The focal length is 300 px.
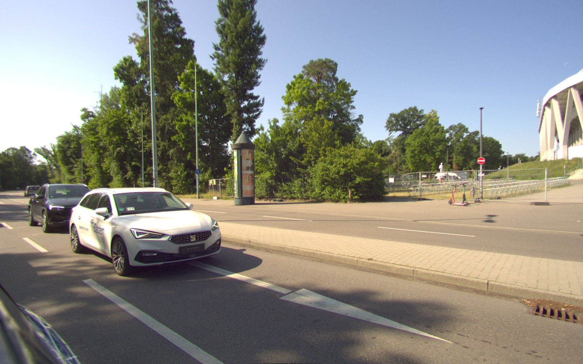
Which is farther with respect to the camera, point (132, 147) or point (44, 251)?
point (132, 147)

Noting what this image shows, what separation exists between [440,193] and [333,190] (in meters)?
11.8

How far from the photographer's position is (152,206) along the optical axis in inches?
272

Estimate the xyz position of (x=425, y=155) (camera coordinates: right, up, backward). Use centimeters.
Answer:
(3343, 610, -7325)

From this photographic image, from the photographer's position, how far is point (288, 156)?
25.6 m

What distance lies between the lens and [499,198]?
68.8 ft

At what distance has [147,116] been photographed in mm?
43289

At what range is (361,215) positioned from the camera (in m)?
14.9

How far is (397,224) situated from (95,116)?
70.9 metres

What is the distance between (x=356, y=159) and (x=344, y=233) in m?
12.8

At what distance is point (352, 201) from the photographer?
2139 cm

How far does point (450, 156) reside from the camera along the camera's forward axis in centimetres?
7088

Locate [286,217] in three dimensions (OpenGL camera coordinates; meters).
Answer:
(-0.03, -1.71, -14.67)

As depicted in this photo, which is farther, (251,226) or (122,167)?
(122,167)

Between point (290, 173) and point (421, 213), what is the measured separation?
1220 centimetres

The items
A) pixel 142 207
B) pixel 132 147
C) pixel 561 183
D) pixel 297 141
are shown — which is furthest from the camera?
pixel 132 147

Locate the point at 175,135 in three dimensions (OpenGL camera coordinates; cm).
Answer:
(-1498, 587, -4053)

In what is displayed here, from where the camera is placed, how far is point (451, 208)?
16657 millimetres

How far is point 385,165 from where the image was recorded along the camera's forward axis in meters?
22.6

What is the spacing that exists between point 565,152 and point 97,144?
10190 centimetres

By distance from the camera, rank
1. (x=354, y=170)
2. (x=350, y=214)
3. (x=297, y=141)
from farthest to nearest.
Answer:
(x=297, y=141), (x=354, y=170), (x=350, y=214)

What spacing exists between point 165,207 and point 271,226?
492cm
